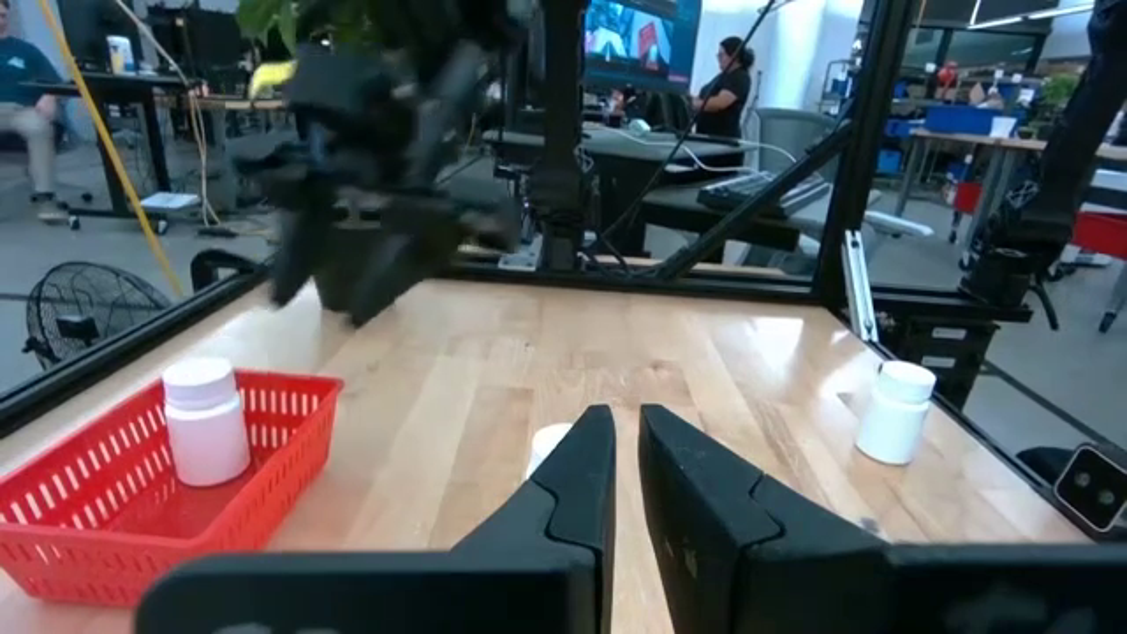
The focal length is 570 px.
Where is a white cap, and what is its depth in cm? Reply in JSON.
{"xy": [198, 379], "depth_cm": 31.3}
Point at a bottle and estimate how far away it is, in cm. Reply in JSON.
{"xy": [208, 446], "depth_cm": 32.7}
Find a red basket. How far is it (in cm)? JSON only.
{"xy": [88, 536], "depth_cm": 23.7}
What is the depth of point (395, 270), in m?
0.326
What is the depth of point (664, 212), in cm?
107.7
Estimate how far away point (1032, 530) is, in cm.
36.3
